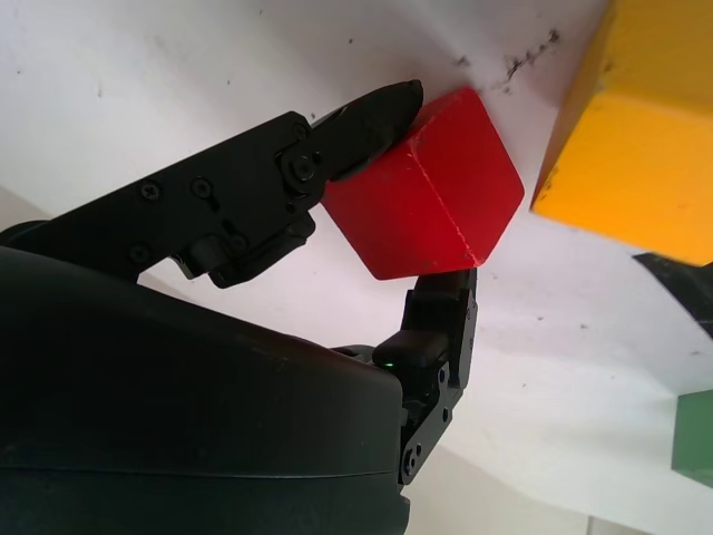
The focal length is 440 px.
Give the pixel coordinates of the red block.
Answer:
(429, 201)

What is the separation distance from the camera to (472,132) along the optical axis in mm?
138

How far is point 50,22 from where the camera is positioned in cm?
21.9

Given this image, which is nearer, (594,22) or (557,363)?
(594,22)

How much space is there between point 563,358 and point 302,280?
21.4cm

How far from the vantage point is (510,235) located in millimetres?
217

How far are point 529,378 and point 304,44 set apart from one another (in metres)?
0.306

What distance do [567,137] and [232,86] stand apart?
15.9 cm

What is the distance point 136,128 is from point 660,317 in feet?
1.049

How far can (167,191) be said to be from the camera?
0.251 feet

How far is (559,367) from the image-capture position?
12.62 inches

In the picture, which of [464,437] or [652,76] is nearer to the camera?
[652,76]

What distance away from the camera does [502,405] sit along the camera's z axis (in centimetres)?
45.0

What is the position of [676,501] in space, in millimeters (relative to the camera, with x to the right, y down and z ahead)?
(360, 270, 503)

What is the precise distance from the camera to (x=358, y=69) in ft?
0.549

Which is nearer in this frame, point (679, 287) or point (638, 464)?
point (679, 287)

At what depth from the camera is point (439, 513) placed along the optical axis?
921mm

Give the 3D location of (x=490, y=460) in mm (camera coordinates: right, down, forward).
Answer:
(206, 317, 719)
